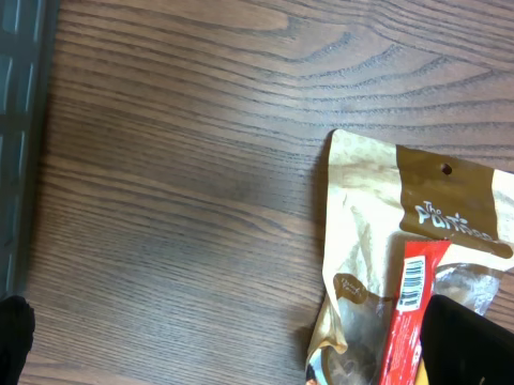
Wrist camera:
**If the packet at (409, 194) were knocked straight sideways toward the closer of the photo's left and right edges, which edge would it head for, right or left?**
right

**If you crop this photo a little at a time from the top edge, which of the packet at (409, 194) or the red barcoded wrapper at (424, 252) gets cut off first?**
the packet

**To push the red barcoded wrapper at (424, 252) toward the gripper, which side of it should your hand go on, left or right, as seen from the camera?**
right

